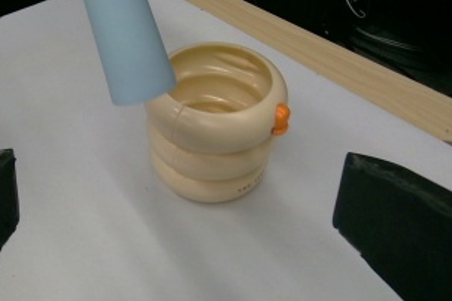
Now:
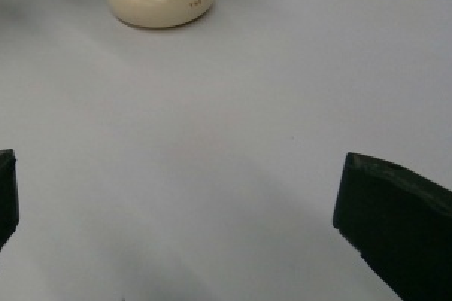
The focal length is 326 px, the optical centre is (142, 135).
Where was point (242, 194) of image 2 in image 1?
out of view
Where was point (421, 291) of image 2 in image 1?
on the gripper
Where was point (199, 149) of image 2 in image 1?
out of view
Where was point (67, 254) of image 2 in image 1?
out of view
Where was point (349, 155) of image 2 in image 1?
on the gripper
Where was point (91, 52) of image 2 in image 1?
[132, 225]
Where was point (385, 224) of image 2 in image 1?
on the gripper
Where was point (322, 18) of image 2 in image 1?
hidden
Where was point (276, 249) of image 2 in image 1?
out of view
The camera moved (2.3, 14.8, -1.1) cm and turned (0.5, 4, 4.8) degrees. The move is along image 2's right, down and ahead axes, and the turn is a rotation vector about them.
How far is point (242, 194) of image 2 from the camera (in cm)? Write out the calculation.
Same point in image 1: out of view, so can't triangulate
Depth by eye ≈ 17.4 cm
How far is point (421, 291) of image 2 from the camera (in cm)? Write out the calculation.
Same point in image 1: it moves with the camera, so can't triangulate
Depth by eye ≈ 6.8 cm
